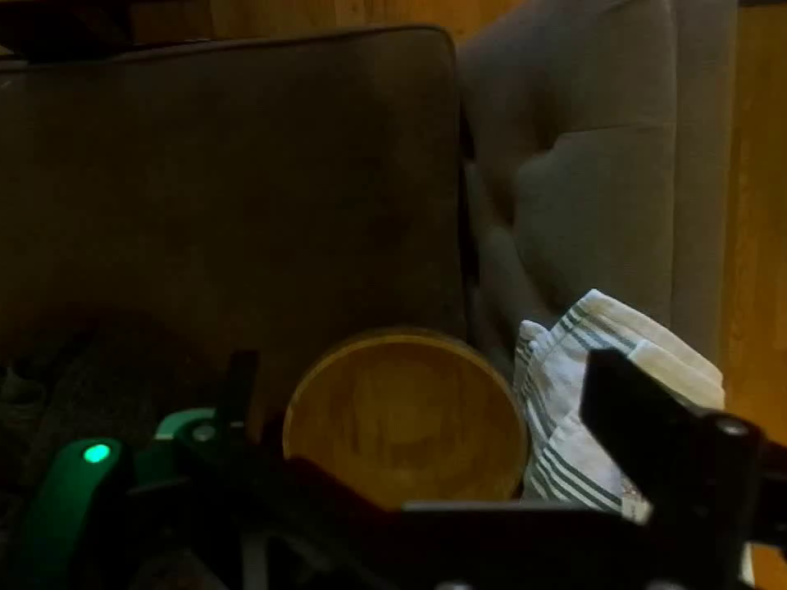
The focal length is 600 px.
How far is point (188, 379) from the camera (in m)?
0.700
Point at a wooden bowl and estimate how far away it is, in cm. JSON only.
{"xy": [405, 420], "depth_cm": 80.4}
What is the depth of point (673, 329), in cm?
55.7
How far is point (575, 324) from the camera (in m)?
0.563
